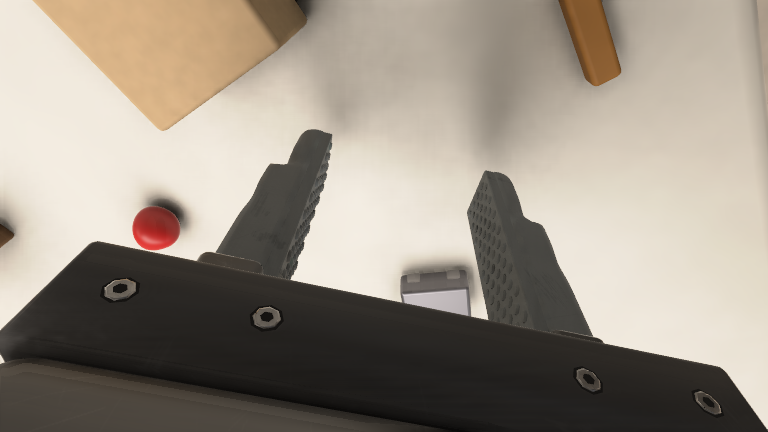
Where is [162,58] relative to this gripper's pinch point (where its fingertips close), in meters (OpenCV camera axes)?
(-0.069, -0.029, -0.038)

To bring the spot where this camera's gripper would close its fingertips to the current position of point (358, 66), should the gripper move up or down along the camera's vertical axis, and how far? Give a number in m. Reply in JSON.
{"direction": "up", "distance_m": 0.040}

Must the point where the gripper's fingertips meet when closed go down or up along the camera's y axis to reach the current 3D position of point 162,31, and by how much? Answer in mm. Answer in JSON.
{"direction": "up", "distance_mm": 34}

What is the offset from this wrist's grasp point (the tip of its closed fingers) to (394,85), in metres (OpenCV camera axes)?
(-0.003, -0.034, 0.003)

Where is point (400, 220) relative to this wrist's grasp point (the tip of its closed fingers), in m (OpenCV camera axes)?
(0.001, 0.018, 0.039)

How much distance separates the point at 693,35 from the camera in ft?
0.459

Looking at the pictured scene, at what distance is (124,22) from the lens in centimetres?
10.8

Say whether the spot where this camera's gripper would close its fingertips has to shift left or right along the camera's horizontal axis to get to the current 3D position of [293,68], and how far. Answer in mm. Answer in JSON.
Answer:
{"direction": "left", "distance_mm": 41}

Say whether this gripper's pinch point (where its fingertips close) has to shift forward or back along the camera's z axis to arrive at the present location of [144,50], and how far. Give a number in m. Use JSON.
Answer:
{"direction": "back", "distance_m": 0.039}

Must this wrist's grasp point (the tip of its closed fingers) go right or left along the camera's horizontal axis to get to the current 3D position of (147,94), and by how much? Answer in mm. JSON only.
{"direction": "left", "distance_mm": 77}

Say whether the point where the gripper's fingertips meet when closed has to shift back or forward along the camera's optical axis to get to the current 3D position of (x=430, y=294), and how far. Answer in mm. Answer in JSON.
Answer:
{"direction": "forward", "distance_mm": 46}

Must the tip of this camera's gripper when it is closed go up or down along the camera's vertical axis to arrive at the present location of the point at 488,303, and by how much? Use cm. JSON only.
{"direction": "down", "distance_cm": 4.1}

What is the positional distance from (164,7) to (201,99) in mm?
25

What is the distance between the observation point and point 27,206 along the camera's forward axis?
0.644ft

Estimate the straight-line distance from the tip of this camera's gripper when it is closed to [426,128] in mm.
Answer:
25

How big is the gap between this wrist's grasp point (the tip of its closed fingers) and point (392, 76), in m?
0.037

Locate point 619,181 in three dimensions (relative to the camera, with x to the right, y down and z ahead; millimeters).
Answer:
(101, -15, 174)

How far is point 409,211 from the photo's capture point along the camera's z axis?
0.188 m

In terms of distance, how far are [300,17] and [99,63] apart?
6.1cm

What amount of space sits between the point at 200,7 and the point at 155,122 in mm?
39
